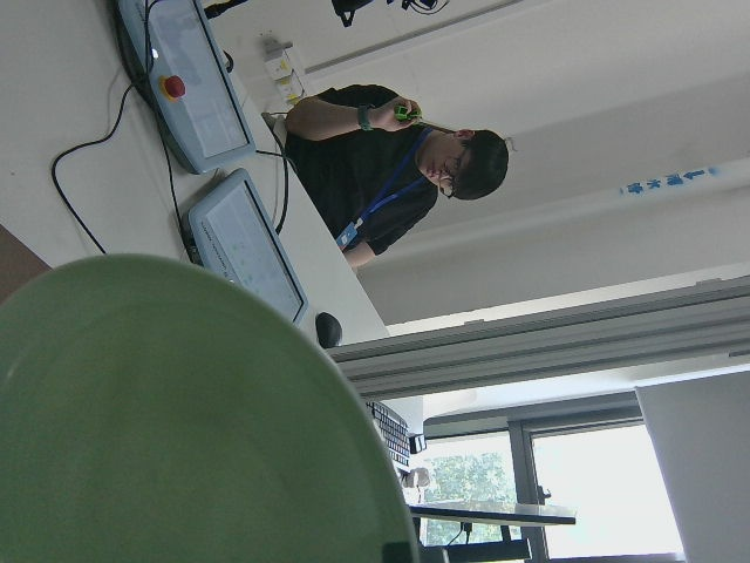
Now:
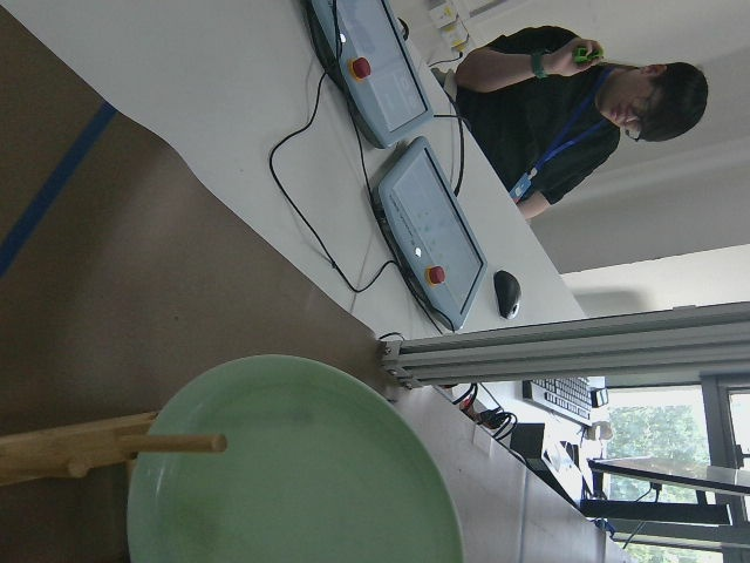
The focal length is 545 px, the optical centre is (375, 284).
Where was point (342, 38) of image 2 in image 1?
[154, 53]
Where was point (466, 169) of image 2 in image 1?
[290, 207]
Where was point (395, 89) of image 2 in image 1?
[211, 114]
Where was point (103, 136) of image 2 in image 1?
out of view
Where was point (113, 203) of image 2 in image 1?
out of view
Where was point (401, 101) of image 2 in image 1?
[217, 126]
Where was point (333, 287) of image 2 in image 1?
hidden
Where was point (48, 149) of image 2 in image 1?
out of view
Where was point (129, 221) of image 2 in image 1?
out of view
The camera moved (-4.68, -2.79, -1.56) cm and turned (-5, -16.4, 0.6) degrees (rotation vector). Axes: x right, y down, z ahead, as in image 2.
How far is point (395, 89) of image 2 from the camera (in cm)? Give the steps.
Match in image 1: (211, 114)
Lens distortion: small
With the camera's turn undone = (211, 114) rotated by (5, 16.4, -0.6) degrees = (367, 70)
Disparity in x = 367 − 395 = -28 px
Pixels from centre = 367 − 375 = -8 px
Depth = (focal length × move right − pixels from centre × move ahead) ÷ disparity = (545 × (-4.68) − (-8) × (-1.56)) ÷ (-28) = (-2550.6 − 12.48) ÷ (-28) = -2563.08 ÷ (-28) = 91.5 cm
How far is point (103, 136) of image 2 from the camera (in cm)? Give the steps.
Match in image 1: out of view, so can't triangulate
Depth by eye ≈ 41.2 cm
